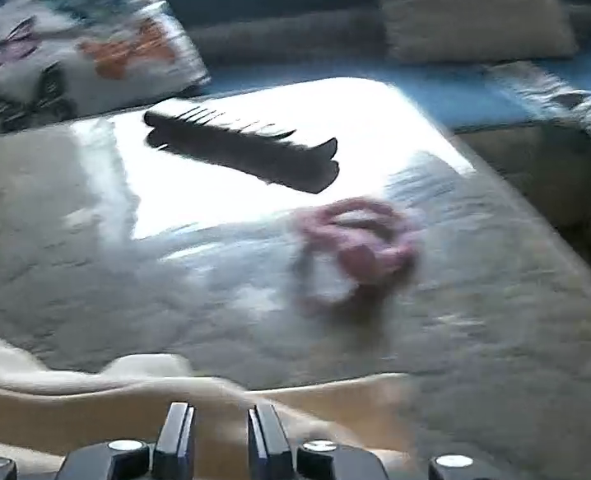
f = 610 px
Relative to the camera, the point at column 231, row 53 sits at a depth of 171.9 centimetres.
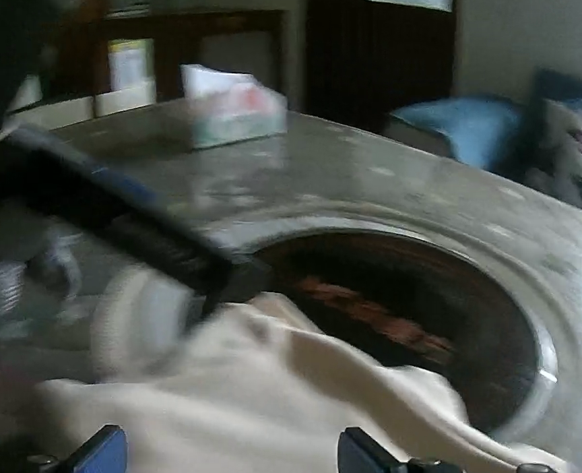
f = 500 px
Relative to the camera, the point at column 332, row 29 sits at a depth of 250.9 centimetres.
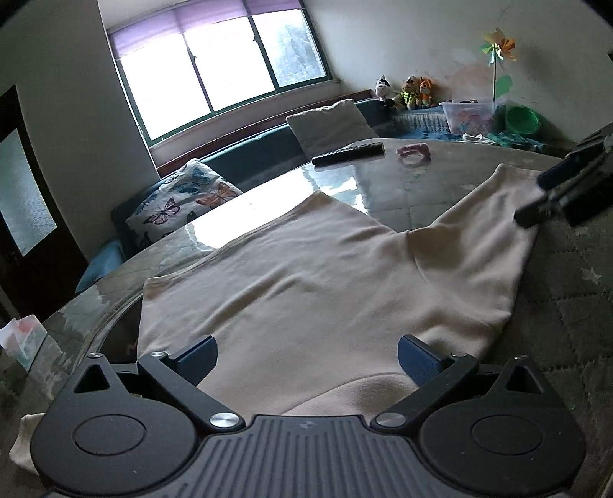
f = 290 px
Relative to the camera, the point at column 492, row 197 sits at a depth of 26.1 centimetres.
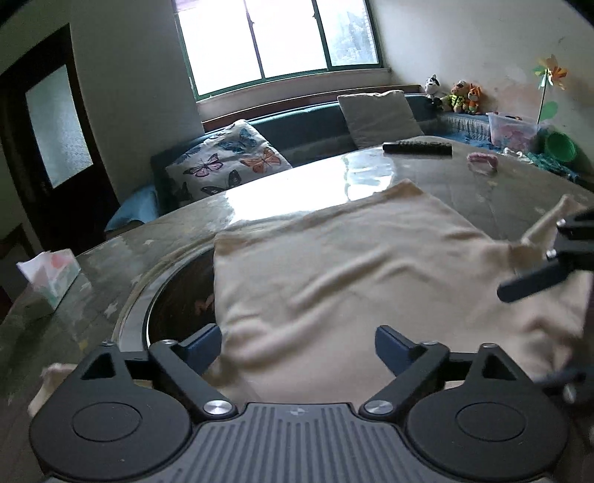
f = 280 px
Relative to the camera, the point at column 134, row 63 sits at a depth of 123.6 centimetres.
